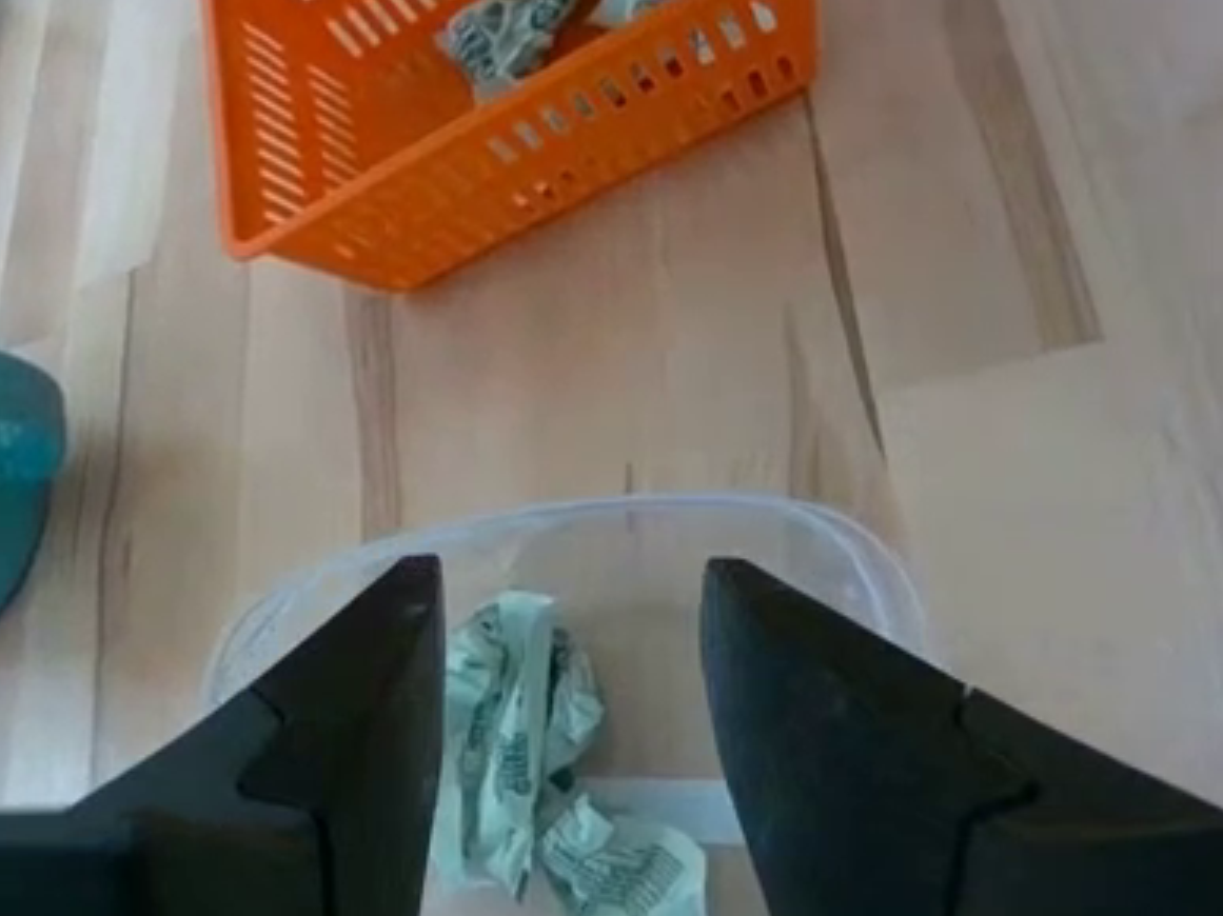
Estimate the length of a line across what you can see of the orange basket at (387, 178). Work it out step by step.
Actual size ≈ 15.6 cm
Edges: (210, 67), (813, 67)
Size in pixels = 813 − 210 = 603 px
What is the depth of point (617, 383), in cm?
24.7
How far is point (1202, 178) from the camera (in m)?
0.196
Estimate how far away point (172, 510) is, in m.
0.310
